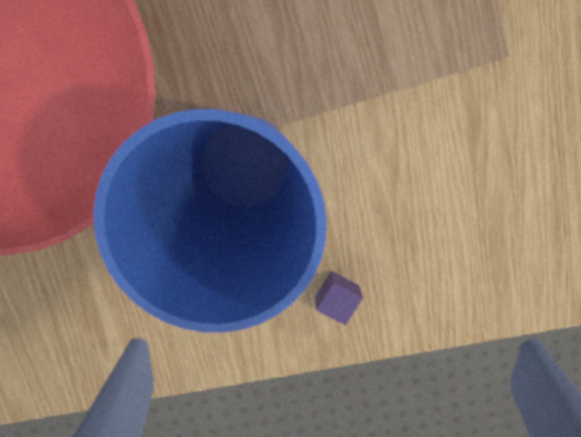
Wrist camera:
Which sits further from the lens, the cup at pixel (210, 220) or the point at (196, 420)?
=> point at (196, 420)
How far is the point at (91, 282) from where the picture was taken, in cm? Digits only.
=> 29.0
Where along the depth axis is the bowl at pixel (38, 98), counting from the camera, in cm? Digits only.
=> 26.0
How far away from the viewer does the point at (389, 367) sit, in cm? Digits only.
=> 129.0
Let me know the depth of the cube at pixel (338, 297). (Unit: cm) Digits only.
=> 27.3
